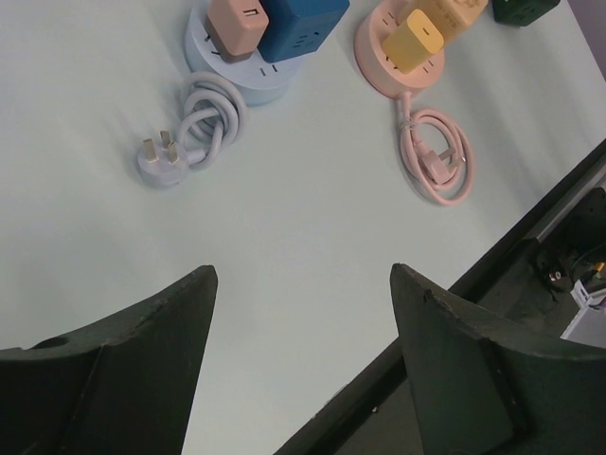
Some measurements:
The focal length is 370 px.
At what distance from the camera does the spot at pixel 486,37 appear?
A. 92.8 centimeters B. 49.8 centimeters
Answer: B.
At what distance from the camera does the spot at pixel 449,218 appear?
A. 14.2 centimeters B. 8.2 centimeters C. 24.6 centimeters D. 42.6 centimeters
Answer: D.
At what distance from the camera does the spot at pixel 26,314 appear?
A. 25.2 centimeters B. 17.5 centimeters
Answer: A.
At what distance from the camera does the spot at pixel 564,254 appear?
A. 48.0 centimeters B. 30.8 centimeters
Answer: A.
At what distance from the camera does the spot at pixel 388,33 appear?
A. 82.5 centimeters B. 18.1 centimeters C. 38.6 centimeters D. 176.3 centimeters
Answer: C.
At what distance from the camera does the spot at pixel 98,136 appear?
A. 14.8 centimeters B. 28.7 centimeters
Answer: B.
